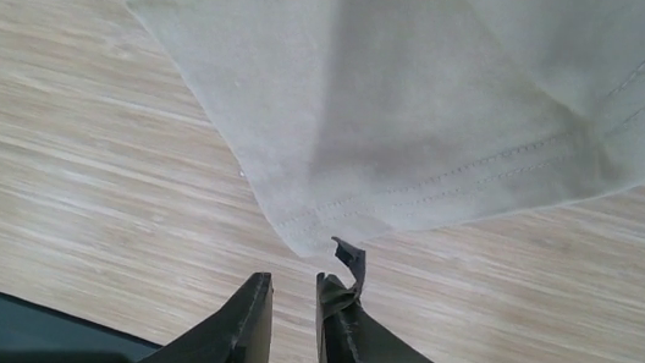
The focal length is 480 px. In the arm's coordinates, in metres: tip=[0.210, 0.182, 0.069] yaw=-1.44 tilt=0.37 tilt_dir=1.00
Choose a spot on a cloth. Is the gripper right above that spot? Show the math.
Cloth: at (392, 82)
Going straight down, the gripper lands at: (332, 192)
Error right in the image ≈ 0.018 m
Error up in the image ≈ 0.048 m
Image right, in the arm's axes = (cos(yaw), sin(yaw)) = (cos(-1.44), sin(-1.44)) = (0.130, -0.991)
Image up, in the arm's axes = (-sin(yaw), cos(yaw)) = (0.991, 0.130)
Move = error right × image right + error up × image up = 0.018 × (0.130, -0.991) + 0.048 × (0.991, 0.130) = (0.050, -0.012) m
New position = tip + move = (0.210, 0.182) + (0.050, -0.012) = (0.260, 0.170) m
Length of the move = √(0.050² + (-0.012)²) = 0.051 m
Lined up (within 0.02 m)? 0.051 ≥ 0.02, so no
